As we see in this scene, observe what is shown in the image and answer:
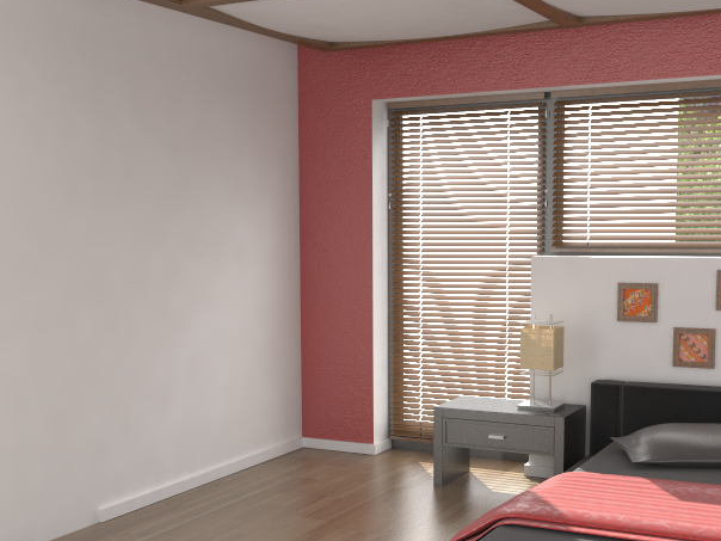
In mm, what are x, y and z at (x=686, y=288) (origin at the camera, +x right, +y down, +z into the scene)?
(1638, 93, 5380)

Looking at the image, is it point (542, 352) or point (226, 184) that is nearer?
point (542, 352)

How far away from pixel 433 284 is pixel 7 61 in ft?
9.40

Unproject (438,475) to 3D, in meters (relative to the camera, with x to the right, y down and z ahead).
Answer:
(0.41, 1.09, 5.56)

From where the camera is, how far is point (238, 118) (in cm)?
590

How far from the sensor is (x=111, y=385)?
4.96m

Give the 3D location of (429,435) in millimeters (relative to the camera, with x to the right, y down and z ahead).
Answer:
(415, 997, 6370)

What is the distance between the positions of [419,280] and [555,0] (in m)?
2.05

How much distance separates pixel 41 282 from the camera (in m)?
4.55

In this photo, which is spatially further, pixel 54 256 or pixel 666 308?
pixel 666 308

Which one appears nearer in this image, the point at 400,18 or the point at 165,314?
the point at 400,18

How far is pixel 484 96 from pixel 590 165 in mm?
729

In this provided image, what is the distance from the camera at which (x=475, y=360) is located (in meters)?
6.20

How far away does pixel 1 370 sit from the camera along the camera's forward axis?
14.3 feet

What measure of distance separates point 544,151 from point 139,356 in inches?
99.4

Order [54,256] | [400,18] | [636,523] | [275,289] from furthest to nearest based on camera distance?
[275,289], [400,18], [54,256], [636,523]

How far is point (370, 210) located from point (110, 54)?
1922mm

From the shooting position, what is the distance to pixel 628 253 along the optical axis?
5.81 metres

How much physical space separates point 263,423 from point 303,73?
211 cm

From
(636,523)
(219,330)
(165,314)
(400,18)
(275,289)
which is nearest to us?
(636,523)

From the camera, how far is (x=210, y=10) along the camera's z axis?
16.3 feet

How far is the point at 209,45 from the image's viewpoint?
5.65m

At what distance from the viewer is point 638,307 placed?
5491mm
